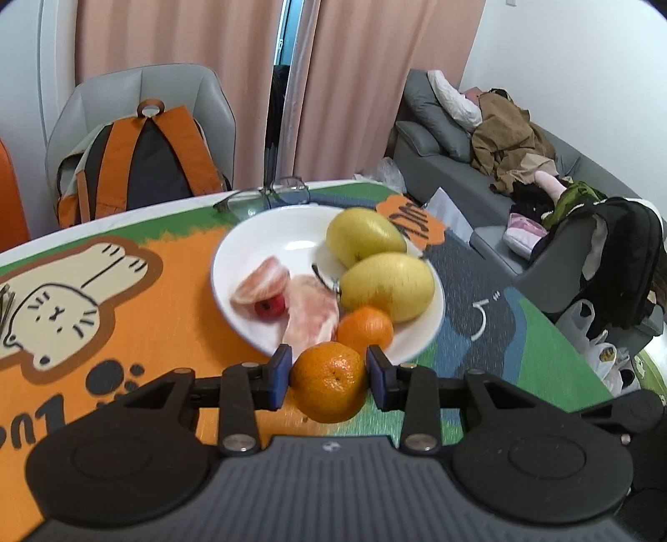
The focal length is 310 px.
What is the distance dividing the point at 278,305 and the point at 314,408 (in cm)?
12.8

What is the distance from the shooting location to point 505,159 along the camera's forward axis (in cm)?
164.2

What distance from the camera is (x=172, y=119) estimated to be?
52.9 centimetres

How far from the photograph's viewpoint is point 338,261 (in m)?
0.322

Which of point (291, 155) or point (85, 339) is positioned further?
point (291, 155)

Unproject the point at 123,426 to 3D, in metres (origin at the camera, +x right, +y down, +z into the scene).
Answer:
(-0.048, 0.035, 0.054)

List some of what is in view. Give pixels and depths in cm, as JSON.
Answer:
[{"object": "orange backpack", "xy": [138, 163], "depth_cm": 49.3}, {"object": "orange mandarin", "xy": [328, 387], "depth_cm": 12.3}, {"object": "grey sofa", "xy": [448, 178], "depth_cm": 163.5}, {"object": "white plate", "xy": [234, 250], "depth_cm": 26.9}, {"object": "small red fruit", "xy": [270, 307], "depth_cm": 24.1}, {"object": "table mat", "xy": [167, 325], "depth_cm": 23.5}]

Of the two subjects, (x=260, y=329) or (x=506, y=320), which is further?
(x=506, y=320)

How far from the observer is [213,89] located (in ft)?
1.919

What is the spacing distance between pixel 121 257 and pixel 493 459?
35.2 cm

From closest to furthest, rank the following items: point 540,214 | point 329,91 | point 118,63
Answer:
point 118,63, point 540,214, point 329,91

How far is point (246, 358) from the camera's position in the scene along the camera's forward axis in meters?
0.231

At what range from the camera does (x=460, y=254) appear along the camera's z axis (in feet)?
1.312

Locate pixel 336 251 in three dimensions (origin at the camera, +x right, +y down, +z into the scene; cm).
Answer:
(0.6, -2.6, 30.1)

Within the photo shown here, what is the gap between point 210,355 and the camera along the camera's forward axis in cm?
22.6

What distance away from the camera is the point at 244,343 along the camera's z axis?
0.240 m

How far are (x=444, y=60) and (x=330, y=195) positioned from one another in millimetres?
2107

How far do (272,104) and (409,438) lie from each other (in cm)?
168.3
